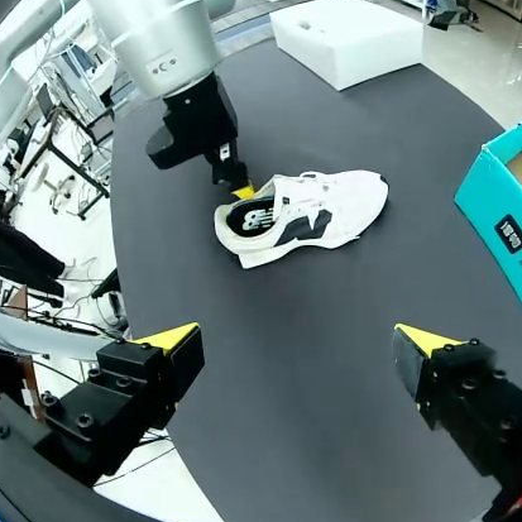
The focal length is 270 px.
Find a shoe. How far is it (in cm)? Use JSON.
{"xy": [310, 209], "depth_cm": 39.2}
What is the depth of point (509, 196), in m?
0.293
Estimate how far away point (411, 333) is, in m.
0.104
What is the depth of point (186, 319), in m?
0.436
